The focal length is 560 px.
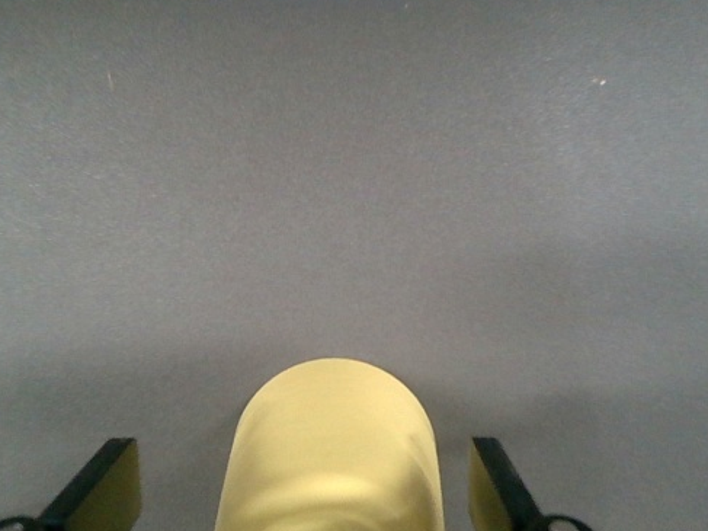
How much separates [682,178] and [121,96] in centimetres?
20.7

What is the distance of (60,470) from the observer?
20.6 cm

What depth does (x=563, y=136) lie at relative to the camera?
8.16 inches

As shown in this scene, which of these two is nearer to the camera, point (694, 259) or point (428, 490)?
point (428, 490)

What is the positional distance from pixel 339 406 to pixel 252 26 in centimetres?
13.6

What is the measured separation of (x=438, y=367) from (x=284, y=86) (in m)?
0.117

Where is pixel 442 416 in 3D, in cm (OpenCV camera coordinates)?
(3.3, 5.6, 21.1)

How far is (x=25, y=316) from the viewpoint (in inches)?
7.97

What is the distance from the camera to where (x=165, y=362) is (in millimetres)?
206

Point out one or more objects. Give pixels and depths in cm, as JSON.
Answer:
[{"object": "yellow cup", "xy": [335, 489], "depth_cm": 13.1}]

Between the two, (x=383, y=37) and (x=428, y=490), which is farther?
(x=383, y=37)

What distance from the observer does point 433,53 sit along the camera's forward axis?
20.4 centimetres

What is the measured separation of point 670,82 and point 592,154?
3.9 centimetres

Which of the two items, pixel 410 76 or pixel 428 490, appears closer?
pixel 428 490

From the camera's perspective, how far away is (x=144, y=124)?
200mm

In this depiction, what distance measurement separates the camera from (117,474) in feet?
0.445

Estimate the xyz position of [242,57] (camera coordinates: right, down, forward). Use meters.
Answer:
(-0.041, -0.075, 0.201)

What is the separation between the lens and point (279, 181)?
204 millimetres
